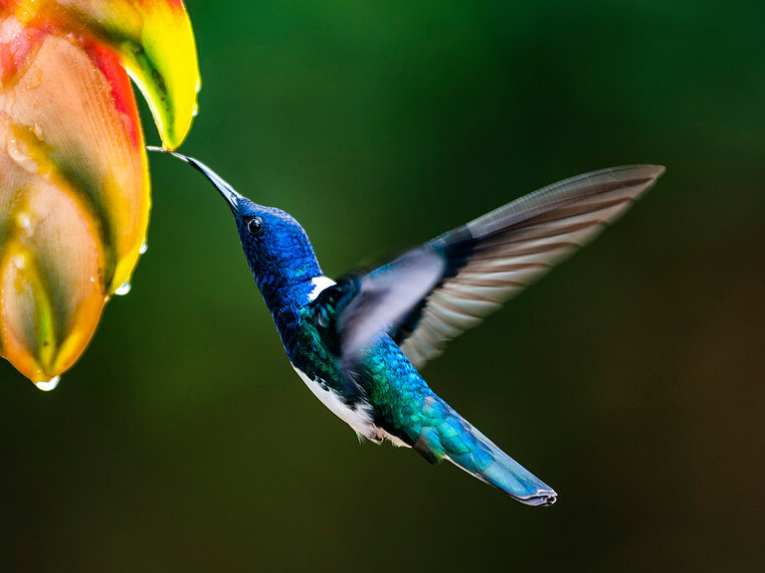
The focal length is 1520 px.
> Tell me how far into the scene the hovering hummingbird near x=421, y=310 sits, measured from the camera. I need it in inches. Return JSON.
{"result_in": 13.9}
